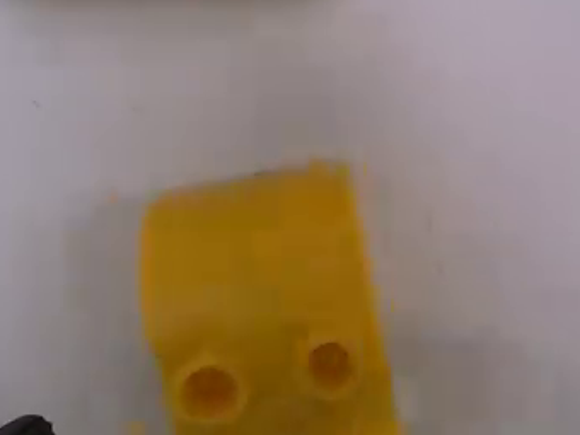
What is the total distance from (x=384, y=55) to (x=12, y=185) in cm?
6.3

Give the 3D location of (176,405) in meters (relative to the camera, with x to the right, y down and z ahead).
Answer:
(-0.015, 0.025, 0.090)

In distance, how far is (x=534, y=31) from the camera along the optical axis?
105mm

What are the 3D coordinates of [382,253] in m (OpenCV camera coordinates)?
(0.016, 0.006, 0.113)

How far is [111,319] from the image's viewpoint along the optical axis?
0.12 meters

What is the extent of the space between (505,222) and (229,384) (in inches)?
2.13

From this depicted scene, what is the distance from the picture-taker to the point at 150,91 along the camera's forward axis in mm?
109

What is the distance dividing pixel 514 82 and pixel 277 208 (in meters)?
0.05

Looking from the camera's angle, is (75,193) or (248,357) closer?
(248,357)

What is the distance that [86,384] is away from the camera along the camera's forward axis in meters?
0.12

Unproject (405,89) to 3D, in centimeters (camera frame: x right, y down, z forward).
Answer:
(1.9, -2.1, 10.8)

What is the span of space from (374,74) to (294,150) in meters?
0.02

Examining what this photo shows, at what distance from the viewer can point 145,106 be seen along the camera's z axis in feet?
0.36

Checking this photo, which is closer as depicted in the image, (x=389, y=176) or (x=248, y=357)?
(x=248, y=357)

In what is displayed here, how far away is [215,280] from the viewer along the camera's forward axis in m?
0.09

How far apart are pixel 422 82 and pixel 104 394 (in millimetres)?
75

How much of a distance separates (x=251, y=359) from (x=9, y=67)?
0.06 metres

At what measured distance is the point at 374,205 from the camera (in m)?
0.11

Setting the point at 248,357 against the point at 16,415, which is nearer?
the point at 248,357

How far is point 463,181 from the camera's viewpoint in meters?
0.11

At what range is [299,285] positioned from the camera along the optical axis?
8.9cm
